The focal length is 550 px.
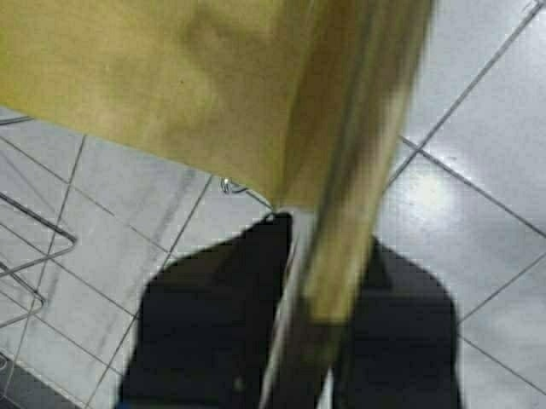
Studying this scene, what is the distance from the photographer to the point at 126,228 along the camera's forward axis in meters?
1.206

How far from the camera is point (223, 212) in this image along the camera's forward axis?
3.686ft

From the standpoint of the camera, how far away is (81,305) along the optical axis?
1408 millimetres

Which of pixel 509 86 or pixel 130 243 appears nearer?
pixel 509 86

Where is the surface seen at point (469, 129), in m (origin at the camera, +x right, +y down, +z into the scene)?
(0.279, -0.100, 0.881)

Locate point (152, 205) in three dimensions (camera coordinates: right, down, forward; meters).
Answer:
(-0.305, 0.032, 1.162)

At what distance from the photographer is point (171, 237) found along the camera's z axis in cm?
119.6

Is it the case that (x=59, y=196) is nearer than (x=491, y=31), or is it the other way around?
(x=491, y=31)

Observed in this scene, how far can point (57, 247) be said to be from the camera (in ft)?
4.361

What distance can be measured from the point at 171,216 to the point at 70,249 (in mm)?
293

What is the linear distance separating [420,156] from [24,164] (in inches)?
34.01

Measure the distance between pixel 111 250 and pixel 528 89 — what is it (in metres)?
0.939

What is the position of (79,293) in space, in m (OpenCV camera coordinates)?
(-0.549, 0.262, 1.386)

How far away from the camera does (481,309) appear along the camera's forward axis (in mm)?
1042

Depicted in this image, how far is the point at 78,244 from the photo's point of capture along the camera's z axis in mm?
1292

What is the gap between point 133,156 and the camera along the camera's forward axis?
1.098m

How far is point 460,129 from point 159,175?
589 mm

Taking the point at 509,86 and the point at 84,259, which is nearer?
the point at 509,86

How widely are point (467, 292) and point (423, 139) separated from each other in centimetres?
32.3

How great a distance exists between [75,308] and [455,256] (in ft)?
3.226

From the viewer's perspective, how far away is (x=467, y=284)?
1.025 metres
